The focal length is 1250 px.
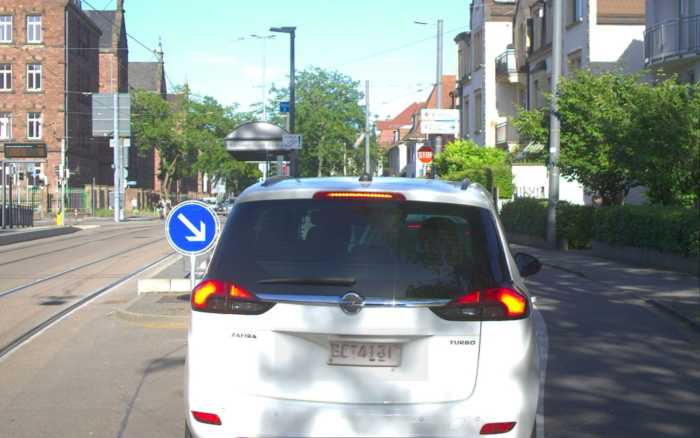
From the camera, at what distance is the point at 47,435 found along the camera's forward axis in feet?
26.3

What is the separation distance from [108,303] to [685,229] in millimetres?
12255

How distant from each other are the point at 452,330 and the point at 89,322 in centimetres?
996

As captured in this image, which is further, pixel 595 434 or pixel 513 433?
pixel 595 434

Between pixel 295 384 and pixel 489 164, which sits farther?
pixel 489 164

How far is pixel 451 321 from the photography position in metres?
5.75

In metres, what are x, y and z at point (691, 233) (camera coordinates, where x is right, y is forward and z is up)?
(6.74, 24.47, -0.36)

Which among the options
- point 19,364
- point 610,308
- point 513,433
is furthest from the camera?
point 610,308

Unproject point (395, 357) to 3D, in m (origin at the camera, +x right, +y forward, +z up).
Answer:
(0.23, 5.83, -0.66)

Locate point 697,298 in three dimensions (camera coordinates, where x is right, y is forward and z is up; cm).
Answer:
(539, 1926, -128)

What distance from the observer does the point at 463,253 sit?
590 cm

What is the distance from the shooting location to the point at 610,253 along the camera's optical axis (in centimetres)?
3054

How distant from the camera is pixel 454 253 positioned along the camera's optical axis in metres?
5.89

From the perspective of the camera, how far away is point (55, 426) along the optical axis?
27.3ft

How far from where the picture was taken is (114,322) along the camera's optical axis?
1503 cm

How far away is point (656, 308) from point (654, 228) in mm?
8849

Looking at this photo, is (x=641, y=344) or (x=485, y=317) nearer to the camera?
(x=485, y=317)

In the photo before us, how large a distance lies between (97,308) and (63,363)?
18.1ft

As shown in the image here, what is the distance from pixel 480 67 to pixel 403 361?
69189mm

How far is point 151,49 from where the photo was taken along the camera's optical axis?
34515 millimetres

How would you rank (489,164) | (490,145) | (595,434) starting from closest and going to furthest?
(595,434) → (489,164) → (490,145)

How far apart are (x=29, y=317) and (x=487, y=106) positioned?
56324 millimetres

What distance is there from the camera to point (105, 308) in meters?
16.9
